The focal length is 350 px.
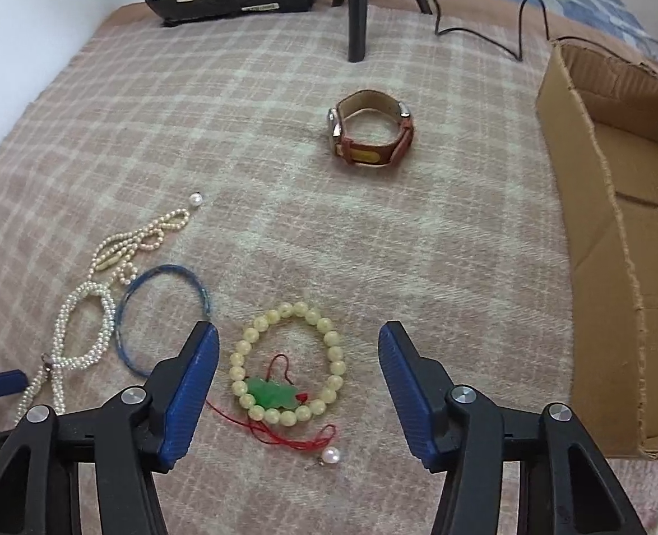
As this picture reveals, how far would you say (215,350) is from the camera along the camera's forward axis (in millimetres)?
109

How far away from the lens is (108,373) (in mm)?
172

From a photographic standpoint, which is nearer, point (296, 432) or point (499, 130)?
point (296, 432)

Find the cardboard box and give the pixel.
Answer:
(603, 231)

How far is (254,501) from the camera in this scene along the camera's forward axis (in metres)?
0.14

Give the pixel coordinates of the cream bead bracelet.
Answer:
(287,363)

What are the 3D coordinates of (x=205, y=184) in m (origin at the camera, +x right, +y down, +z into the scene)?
(-0.085, -0.056, 0.222)

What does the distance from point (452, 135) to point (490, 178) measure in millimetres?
43

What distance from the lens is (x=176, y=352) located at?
0.572ft

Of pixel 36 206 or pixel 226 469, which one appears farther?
pixel 36 206

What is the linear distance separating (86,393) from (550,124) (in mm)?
356

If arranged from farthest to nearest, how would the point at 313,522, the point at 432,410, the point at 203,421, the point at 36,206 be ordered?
the point at 36,206 → the point at 203,421 → the point at 313,522 → the point at 432,410

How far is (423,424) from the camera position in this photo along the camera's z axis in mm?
75

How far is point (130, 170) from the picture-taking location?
238 millimetres

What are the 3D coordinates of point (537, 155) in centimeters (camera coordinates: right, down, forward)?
(15.0, -7.5, 20.4)

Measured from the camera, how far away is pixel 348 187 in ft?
0.68

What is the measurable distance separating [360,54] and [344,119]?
0.319 ft

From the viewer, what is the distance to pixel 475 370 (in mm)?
155

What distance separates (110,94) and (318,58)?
0.24 m
